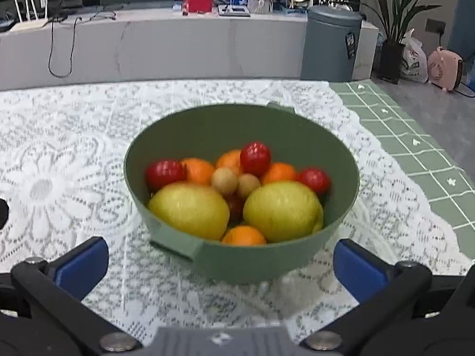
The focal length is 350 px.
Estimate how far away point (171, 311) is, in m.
0.252
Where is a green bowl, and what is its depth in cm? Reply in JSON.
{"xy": [210, 131], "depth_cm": 36.4}
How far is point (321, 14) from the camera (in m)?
1.361
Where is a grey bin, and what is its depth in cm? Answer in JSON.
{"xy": [332, 33], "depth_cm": 137.1}
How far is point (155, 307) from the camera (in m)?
0.255
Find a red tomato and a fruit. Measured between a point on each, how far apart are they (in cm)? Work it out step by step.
Red tomato: at (254, 156), depth ~ 33.2 cm
Fruit: at (197, 210), depth ~ 27.4 cm
Gap across the image ~ 6.6 cm
Depth gap = 33.2 - 27.4 = 5.8 cm
Distance = sqrt(gap across the image**2 + depth gap**2) = sqrt(6.6**2 + 5.8**2) = 8.8 cm
